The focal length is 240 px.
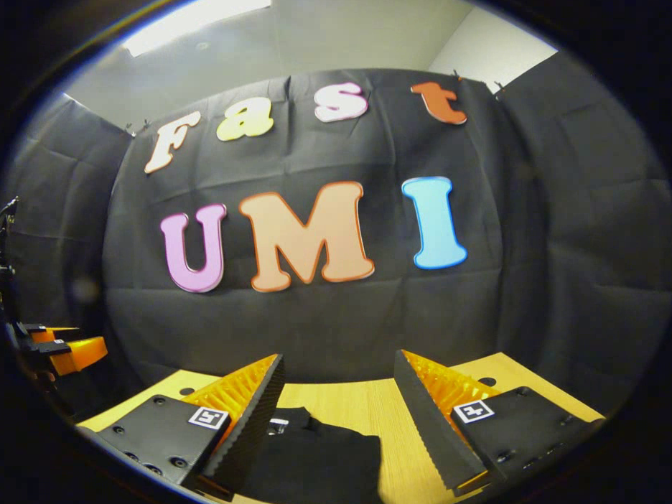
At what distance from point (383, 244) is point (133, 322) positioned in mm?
997

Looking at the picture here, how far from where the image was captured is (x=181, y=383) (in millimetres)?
545

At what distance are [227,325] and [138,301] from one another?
425 mm

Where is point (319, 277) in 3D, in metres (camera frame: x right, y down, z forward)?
(-0.044, 0.079, 0.652)

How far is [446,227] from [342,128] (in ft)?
1.646

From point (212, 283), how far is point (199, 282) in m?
0.051

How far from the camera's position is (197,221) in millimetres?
683

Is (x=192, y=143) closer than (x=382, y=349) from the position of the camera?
No

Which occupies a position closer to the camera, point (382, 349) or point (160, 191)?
point (382, 349)

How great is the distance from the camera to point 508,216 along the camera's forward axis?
0.651 metres

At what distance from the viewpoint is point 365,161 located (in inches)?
27.16

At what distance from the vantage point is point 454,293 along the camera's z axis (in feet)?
2.057

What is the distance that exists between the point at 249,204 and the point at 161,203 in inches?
15.54

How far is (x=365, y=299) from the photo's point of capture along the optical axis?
25.19 inches

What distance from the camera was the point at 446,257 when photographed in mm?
644

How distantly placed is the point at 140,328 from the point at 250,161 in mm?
822

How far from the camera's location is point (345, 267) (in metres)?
0.653

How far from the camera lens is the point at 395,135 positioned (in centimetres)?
69.9

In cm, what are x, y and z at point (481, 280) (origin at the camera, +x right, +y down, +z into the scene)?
(45.0, 8.6, 62.8)

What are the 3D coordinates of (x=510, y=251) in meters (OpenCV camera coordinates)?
(0.580, -0.020, 0.636)
